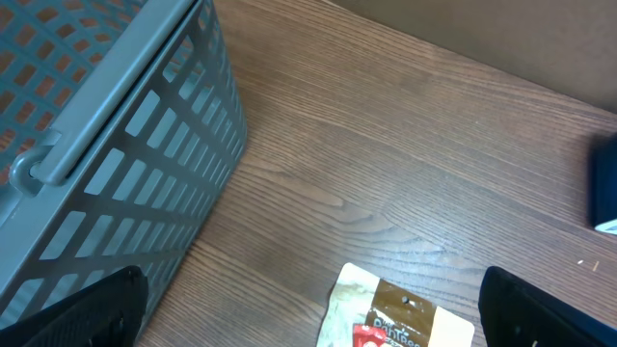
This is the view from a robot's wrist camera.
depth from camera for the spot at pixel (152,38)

Looks like 147 millimeters.

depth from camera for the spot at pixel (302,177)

Looks like 398 millimeters.

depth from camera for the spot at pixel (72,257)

Looks like 170 millimeters.

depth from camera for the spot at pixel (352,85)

Looks like 428 millimeters.

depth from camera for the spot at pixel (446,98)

Looks like 418 millimeters.

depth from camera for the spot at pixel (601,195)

Looks like 366 millimeters.

